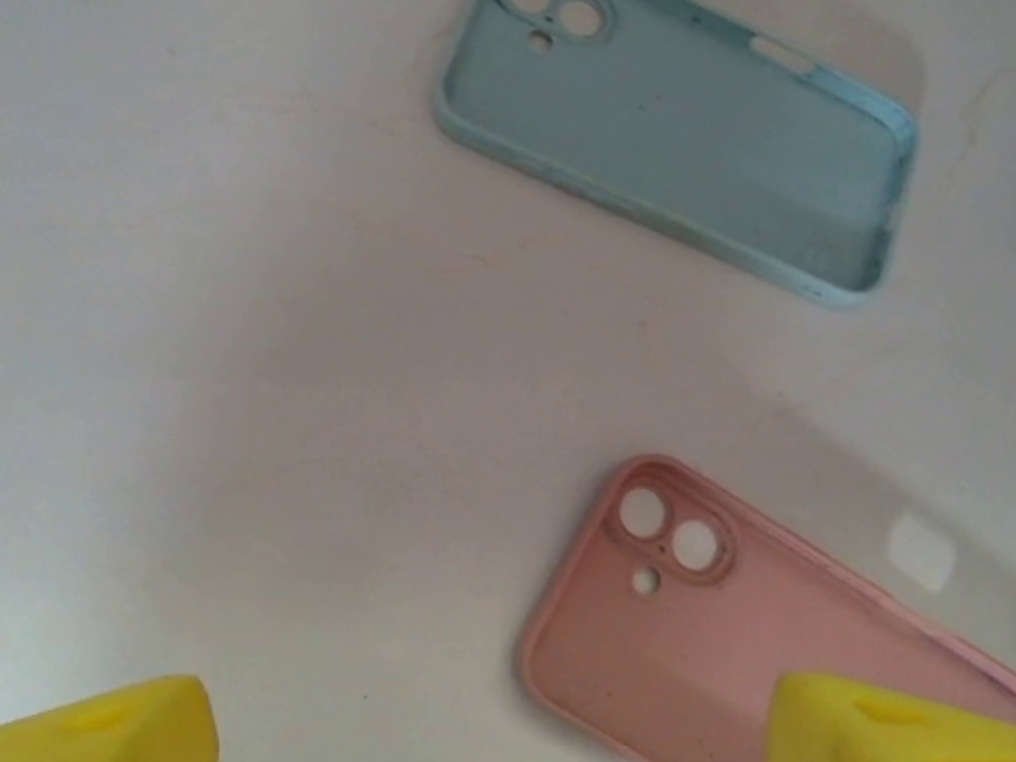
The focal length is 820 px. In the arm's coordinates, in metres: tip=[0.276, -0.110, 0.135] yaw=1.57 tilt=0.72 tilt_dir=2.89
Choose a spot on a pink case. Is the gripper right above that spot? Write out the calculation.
Pink case: pixel (723, 663)
Going straight down, the gripper lands at: (393, 661)
Offset right in the image ≈ 0.090 m
Offset up in the image ≈ -0.002 m
Image right, in the arm's axes = (cos(yaw), sin(yaw)) = (cos(1.57), sin(1.57)) = (0.001, 1.000)
Image up, in the arm's axes = (-sin(yaw), cos(yaw)) = (-1.000, 0.001)
Move = offset right * image right + offset up * image up = 0.090 * (0.001, 1.000) + (-0.002) * (-1.000, 0.001) = (0.002, 0.090) m
Target = tip + move = (0.276, -0.110) + (0.002, 0.090) = (0.278, -0.020) m
Distance to move = sqrt(0.002^2 + 0.090^2) = 0.090 m
Lined up (within 0.02 m)? 0.090 >= 0.02, so no
